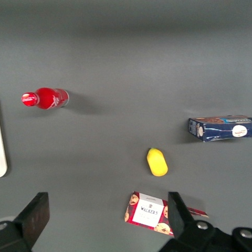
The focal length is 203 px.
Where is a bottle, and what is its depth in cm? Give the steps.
Pixel: (45, 98)
Endpoints: (45, 88), (45, 109)
Size in the image = 109 - 88 = 21 px
Real size: about 4.8 cm
Depth = focal length * real size / size in the image = 203 * 4.8 / 21 = 46.4 cm
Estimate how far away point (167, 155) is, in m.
0.603
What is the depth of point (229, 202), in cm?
61.7
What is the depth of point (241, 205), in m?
0.617
